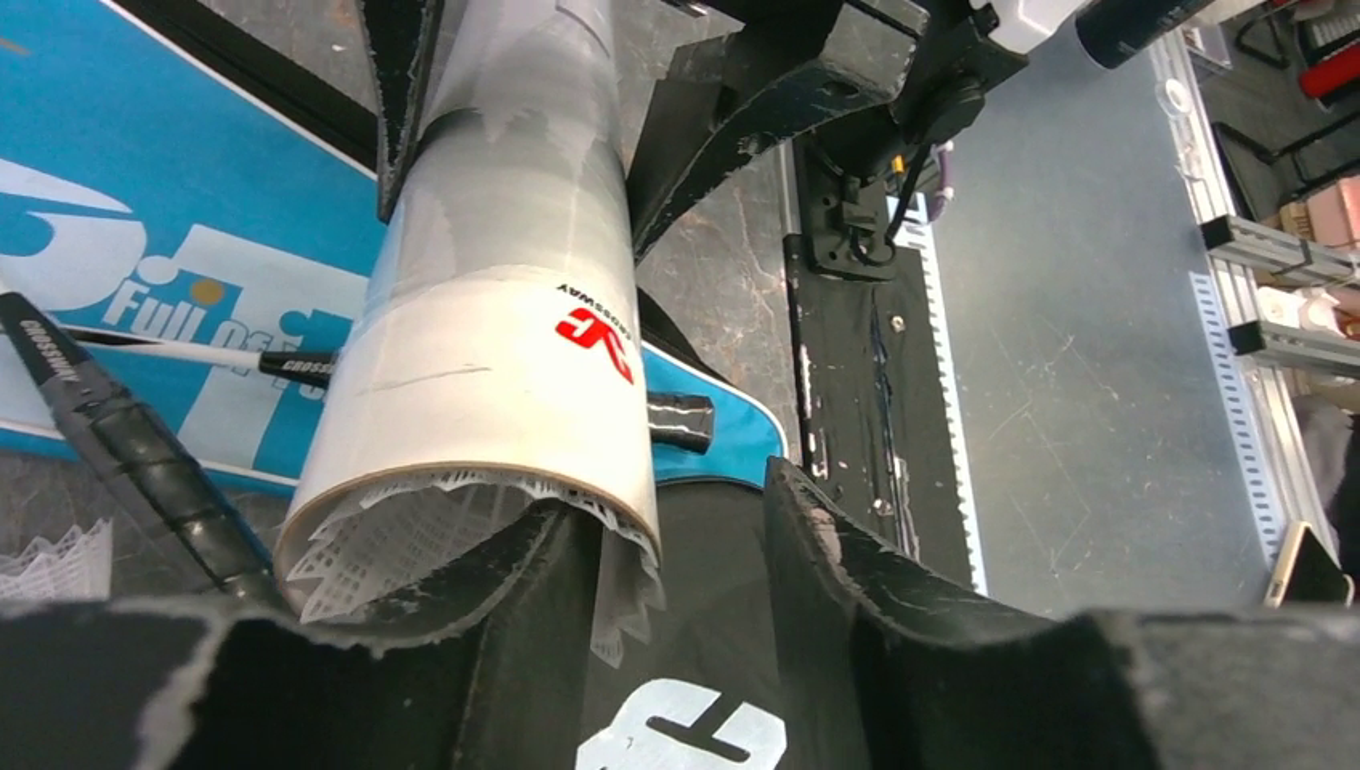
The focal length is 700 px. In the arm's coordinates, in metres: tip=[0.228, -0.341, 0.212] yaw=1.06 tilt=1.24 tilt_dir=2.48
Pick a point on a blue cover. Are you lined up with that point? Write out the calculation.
Blue cover: at (191, 231)
Spot straight below the gripper: (521, 553)
Gap right in the picture ≈ -0.150 m
Gap up in the picture ≈ 0.127 m
Picture right, in the arm's axes = (cos(yaw), sin(yaw)) = (cos(1.06), sin(1.06)) = (0.489, 0.872)
Picture up, in the arm's axes = (-sin(yaw), cos(yaw)) = (-0.872, 0.489)
Move = gap right * picture right + gap up * picture up = -0.150 * (0.489, 0.872) + 0.127 * (-0.872, 0.489) = (-0.184, -0.069) m
Goal = tip + move = (0.228, -0.341) + (-0.184, -0.069) = (0.044, -0.410) m
Distance to move = sqrt((-0.184)^2 + (-0.069)^2) = 0.197 m
Lined up (within 0.02 m)? 0.197 >= 0.02, so no
